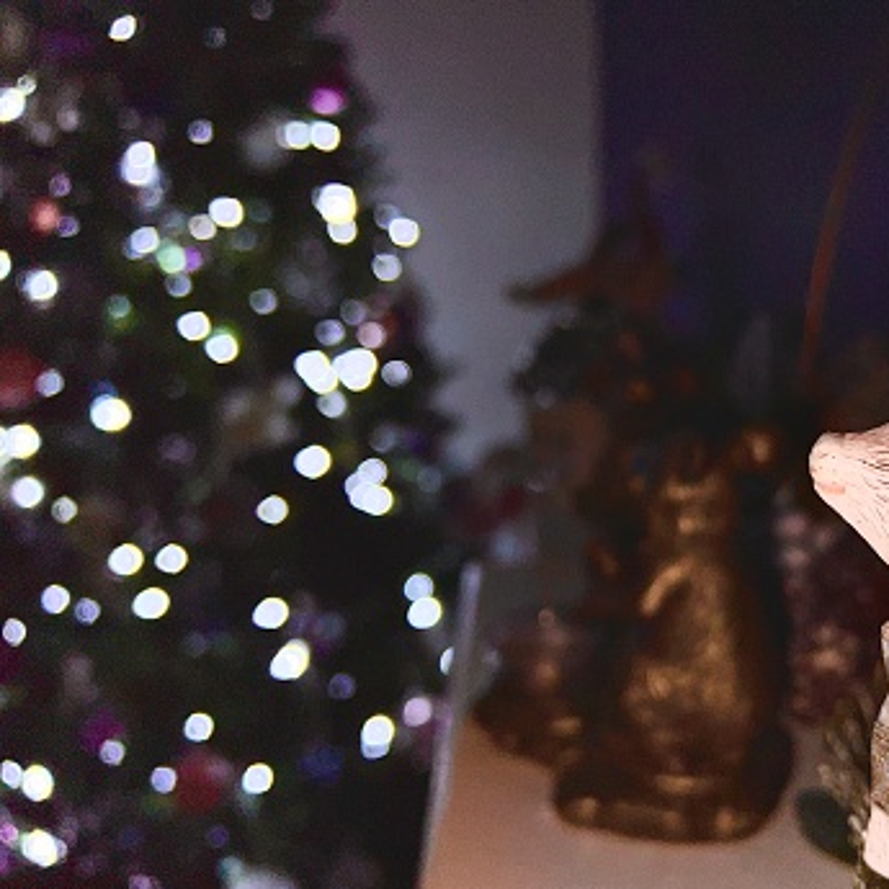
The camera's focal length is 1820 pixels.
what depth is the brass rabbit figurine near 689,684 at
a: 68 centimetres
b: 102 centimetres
a
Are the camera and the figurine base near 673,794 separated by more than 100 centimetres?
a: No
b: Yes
a
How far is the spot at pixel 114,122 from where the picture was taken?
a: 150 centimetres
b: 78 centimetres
b
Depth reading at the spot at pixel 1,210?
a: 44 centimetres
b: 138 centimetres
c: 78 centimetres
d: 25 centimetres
c
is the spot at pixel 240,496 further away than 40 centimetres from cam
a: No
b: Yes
b
